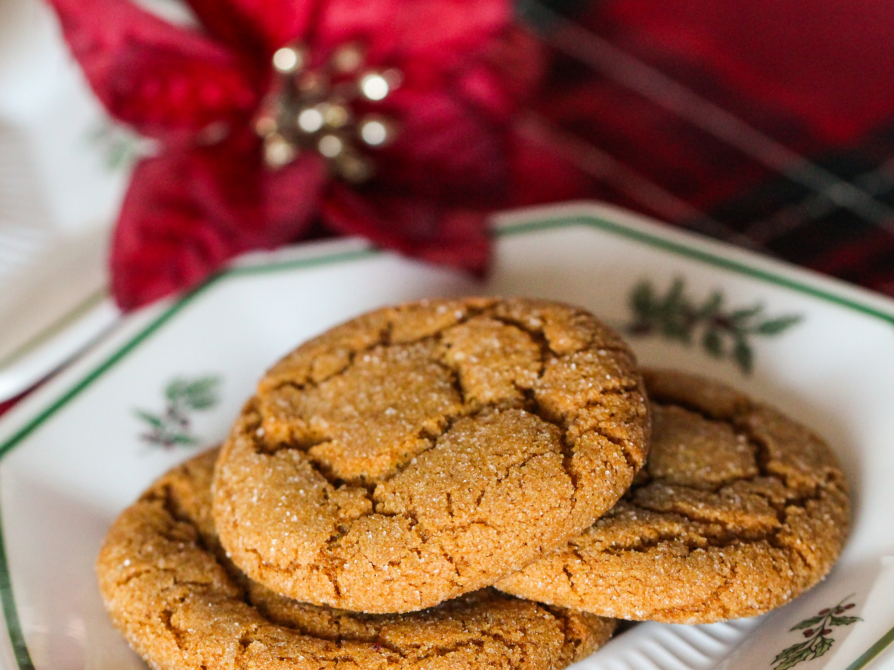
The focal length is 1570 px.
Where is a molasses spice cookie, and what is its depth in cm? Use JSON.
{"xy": [312, 638], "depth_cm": 22.5}
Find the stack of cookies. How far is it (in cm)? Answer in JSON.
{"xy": [464, 512], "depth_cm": 21.9}
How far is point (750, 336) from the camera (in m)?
0.279
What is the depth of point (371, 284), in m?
0.296
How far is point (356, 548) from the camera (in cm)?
22.1
